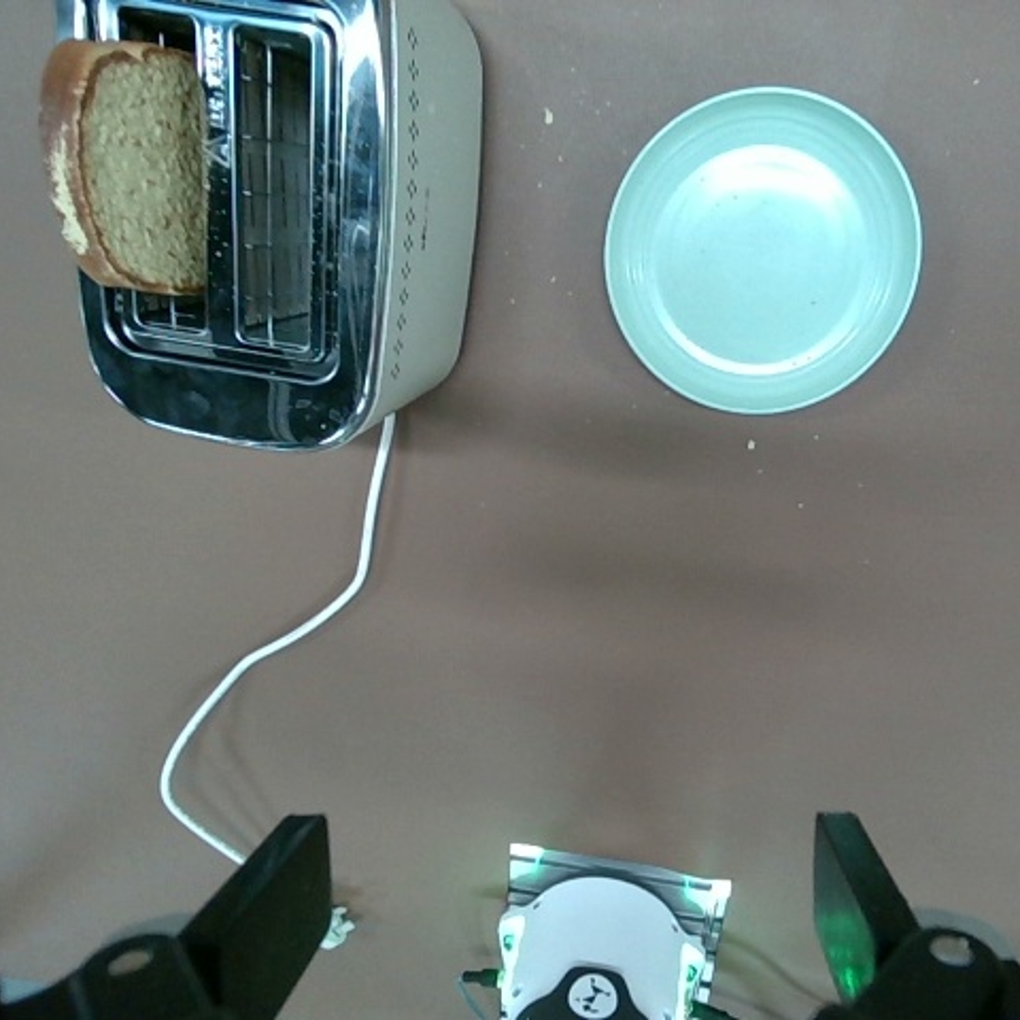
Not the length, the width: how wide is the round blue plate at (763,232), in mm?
That'd be about 197mm.
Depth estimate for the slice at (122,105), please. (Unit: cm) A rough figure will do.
Roughly 35cm.
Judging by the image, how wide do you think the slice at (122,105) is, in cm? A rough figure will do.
It's about 7cm across.
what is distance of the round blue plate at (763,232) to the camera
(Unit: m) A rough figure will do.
Approximately 0.53m.
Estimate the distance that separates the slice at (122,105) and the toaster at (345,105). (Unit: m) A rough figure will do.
It's about 0.09m.
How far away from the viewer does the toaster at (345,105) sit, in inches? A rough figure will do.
Approximately 14in.
